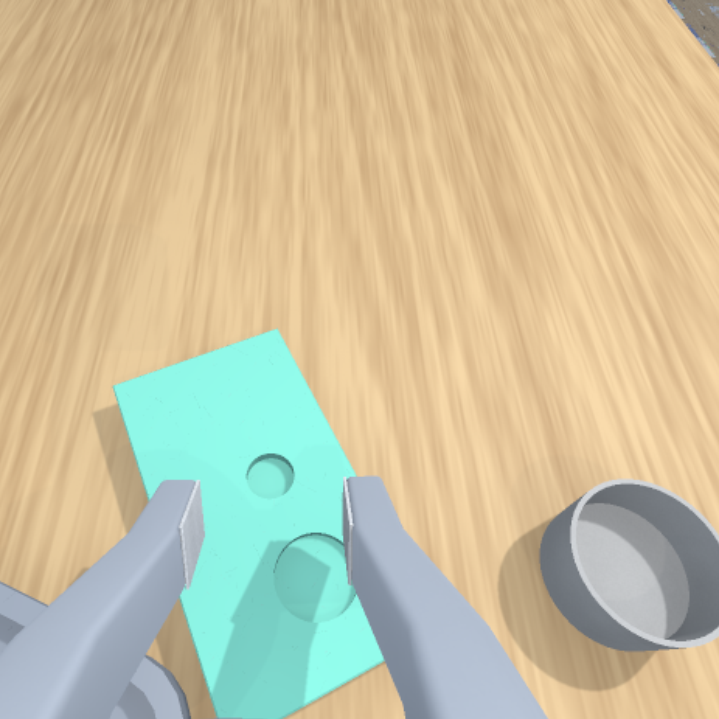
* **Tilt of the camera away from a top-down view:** 34 degrees
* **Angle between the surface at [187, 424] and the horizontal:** 0 degrees
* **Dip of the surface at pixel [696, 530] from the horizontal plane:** 88 degrees
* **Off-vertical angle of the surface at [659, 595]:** 90 degrees
